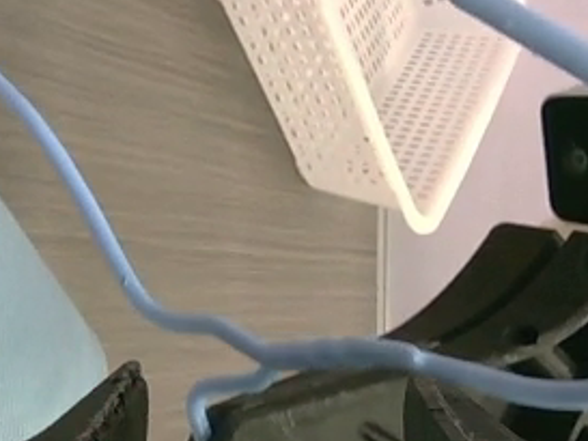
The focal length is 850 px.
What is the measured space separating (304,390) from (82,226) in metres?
0.333

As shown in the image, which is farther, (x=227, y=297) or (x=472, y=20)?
(x=472, y=20)

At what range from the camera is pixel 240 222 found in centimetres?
60.9

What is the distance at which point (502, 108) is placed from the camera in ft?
2.766

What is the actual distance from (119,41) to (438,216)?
0.267 metres

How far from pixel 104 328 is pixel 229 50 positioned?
0.227 m

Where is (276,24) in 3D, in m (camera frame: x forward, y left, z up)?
(0.570, 0.011, 0.128)

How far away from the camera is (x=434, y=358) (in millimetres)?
188

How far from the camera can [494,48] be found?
2.644ft

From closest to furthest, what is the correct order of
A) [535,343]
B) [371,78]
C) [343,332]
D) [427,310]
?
[535,343]
[427,310]
[343,332]
[371,78]

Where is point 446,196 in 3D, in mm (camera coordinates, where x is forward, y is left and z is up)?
(659, -119, 18)

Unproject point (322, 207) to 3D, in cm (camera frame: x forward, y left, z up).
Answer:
(70.4, -2.3, 1.0)

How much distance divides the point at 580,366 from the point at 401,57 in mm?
645

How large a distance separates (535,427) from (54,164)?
0.316 meters

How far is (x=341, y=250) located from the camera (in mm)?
725

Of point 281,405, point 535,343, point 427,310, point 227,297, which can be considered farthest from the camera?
point 227,297

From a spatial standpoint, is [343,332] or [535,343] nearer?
[535,343]

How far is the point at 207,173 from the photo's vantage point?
0.582m

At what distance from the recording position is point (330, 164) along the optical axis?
0.634 m

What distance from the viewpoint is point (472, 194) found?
2.779 ft

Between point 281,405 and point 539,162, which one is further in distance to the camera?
point 539,162

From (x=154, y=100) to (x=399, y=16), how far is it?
1.220 ft

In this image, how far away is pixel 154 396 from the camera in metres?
0.524
